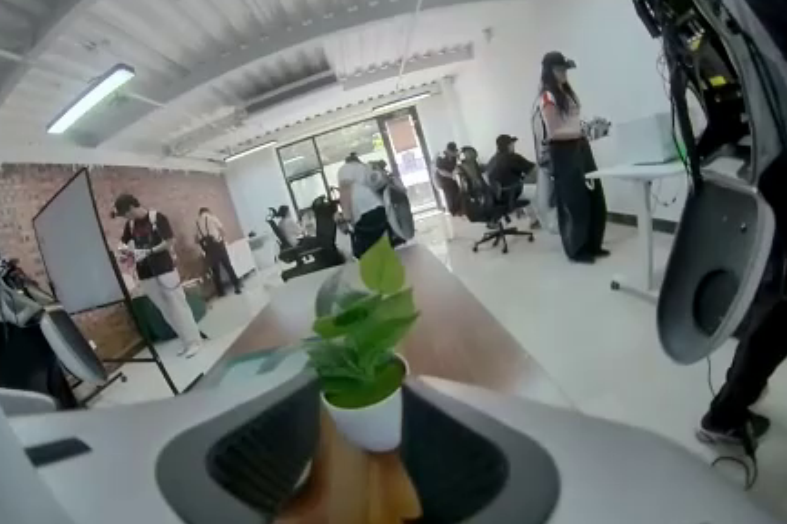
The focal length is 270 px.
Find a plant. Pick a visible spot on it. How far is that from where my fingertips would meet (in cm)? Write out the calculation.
Where the fingertips would meet: at (347, 363), depth: about 10.7 cm
Plant: at (358, 328), depth: about 23.5 cm
Ahead = object depth - fingertip depth = 23.5 - 10.7 = 12.8 cm
Right of the fingertips: about 0.2 cm
Down from the fingertips: about 3.0 cm
Distance = sqrt(ahead^2 + right^2 + down^2) = sqrt(12.8^2 + 0.2^2 + 3.0^2) = 13.1 cm
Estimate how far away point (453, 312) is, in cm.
51.1
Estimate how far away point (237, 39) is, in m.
2.43
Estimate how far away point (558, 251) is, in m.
2.29
